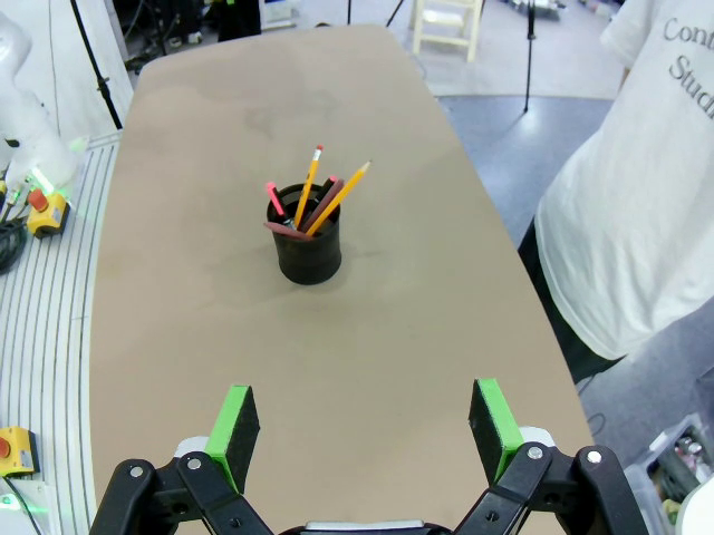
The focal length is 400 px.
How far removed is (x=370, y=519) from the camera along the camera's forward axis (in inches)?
14.62

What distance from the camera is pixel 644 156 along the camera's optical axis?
0.410 m

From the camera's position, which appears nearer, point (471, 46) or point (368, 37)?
point (368, 37)

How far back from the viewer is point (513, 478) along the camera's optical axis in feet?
0.270

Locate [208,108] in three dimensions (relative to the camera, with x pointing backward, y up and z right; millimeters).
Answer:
(-688, 318, -281)

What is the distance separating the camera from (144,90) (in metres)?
0.729

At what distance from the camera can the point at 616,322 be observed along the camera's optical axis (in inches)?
21.32

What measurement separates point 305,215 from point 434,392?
252 mm

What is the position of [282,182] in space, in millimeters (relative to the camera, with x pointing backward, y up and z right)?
(-595, 143, -111)

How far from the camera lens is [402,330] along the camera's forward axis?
48.1 centimetres

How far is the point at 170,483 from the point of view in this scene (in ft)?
0.290

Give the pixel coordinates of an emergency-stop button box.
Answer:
(15,450)

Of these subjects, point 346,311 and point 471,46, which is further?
point 471,46

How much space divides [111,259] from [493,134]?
2.091 m

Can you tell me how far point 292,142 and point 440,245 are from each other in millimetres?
299

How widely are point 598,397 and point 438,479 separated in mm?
1300

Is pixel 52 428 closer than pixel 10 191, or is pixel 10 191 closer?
pixel 52 428

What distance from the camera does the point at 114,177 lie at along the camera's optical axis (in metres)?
0.600
